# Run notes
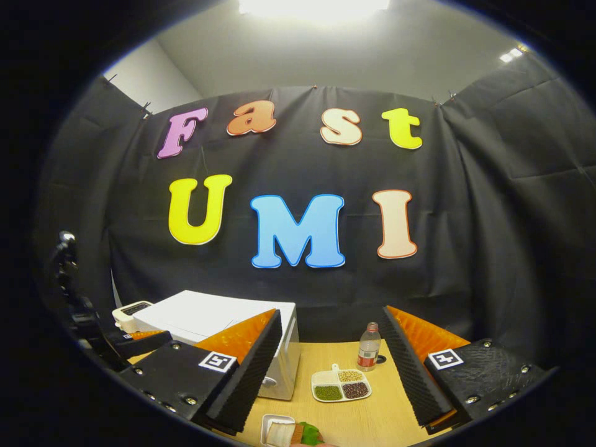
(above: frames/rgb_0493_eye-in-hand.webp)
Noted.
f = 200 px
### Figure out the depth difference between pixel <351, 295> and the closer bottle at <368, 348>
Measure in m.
0.267 m

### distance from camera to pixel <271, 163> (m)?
0.734 m

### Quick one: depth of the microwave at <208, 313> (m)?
0.443 m

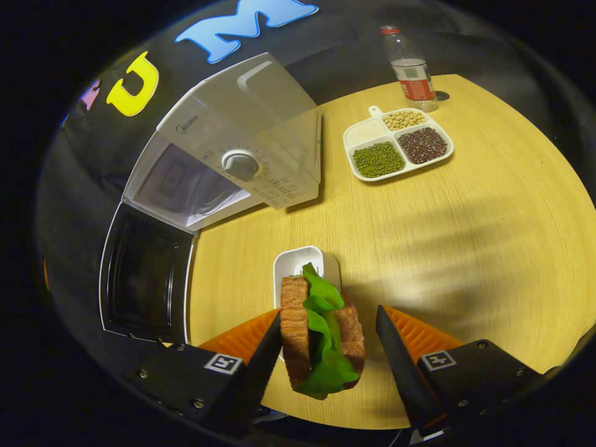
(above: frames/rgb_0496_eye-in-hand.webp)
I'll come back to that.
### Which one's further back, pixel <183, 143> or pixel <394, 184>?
pixel <394, 184>

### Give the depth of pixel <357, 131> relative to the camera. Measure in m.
0.291 m

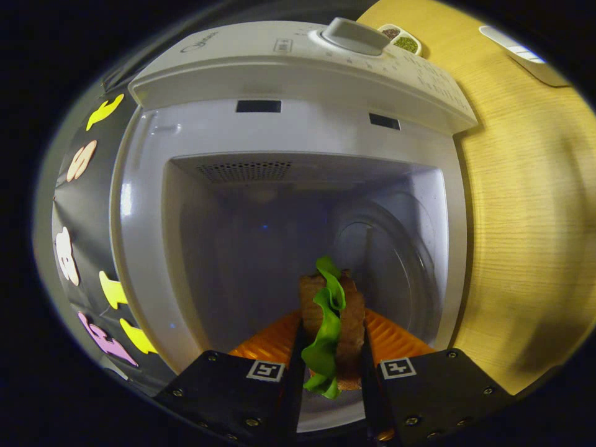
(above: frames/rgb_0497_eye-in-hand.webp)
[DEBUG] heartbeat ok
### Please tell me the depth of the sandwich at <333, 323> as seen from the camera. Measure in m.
0.095 m

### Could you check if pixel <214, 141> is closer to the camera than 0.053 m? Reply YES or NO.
NO

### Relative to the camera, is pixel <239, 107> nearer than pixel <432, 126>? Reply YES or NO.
YES

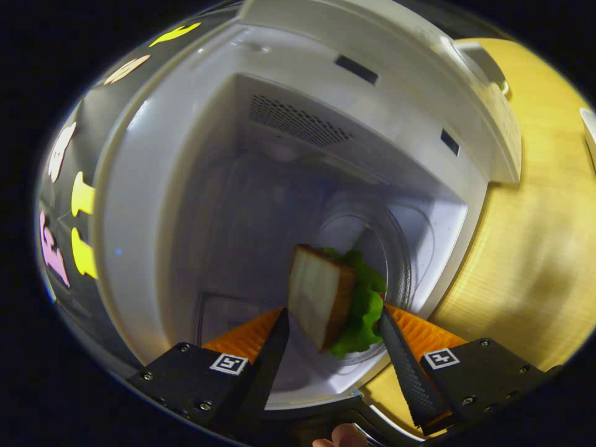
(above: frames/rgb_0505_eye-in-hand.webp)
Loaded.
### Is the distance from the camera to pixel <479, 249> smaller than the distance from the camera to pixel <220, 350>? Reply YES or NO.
NO

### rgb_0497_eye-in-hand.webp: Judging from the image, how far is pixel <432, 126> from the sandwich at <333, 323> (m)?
0.166 m

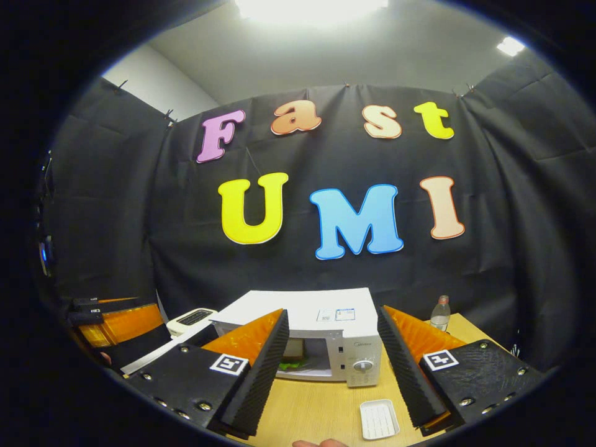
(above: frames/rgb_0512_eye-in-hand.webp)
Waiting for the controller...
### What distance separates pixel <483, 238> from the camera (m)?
0.564 m

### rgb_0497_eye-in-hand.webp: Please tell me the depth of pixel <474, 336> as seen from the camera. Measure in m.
0.105 m

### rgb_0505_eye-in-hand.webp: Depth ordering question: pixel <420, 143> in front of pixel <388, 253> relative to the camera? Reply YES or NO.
YES

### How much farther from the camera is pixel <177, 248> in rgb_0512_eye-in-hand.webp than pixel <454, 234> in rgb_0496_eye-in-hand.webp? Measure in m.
0.653 m

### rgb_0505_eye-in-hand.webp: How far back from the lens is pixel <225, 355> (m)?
0.067 m

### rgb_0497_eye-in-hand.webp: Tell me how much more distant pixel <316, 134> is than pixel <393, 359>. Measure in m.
0.033 m

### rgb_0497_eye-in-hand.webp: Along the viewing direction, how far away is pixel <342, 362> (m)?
0.077 m

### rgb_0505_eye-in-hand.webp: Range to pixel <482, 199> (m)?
0.113 m

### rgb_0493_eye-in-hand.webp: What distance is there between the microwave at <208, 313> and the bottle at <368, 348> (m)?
0.439 m

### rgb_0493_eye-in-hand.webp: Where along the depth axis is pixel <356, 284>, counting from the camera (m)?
0.679 m

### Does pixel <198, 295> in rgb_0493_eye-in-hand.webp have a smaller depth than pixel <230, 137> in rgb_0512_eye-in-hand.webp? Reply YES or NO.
YES

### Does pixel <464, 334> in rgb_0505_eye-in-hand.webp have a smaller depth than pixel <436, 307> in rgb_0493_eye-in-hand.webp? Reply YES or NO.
YES

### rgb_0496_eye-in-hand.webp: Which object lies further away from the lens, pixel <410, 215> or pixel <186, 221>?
pixel <186, 221>

